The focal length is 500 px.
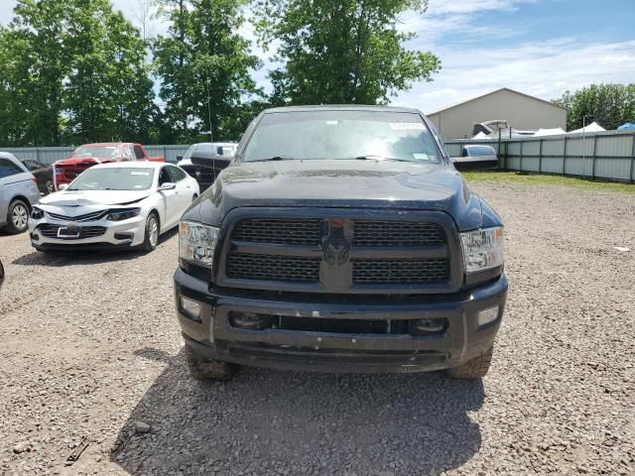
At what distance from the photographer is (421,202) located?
262 centimetres

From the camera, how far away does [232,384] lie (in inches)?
134

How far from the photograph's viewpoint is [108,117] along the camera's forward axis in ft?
127

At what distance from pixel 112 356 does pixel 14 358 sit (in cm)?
74

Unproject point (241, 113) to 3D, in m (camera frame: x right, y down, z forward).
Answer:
(-6.02, -9.87, 39.41)

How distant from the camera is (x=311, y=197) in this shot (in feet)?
8.68

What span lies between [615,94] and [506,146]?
203 ft

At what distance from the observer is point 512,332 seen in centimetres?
438

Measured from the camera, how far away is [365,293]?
8.50 feet

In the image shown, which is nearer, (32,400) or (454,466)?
(454,466)

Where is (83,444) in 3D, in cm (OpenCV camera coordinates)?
(-128, 114, 273)

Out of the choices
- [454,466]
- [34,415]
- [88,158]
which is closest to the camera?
[454,466]

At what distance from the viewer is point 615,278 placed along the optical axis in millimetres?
6129

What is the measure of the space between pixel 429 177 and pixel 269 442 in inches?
73.5

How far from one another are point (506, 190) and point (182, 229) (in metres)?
16.8

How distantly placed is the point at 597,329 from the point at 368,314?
9.72ft

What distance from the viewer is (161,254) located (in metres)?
7.89

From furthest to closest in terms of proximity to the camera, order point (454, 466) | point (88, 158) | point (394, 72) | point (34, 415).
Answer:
point (394, 72), point (88, 158), point (34, 415), point (454, 466)

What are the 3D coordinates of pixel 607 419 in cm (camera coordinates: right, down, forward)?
(174, 109, 297)

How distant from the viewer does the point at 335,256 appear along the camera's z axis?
2.59 metres

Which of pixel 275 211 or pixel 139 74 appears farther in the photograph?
pixel 139 74

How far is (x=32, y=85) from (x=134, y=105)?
755 cm
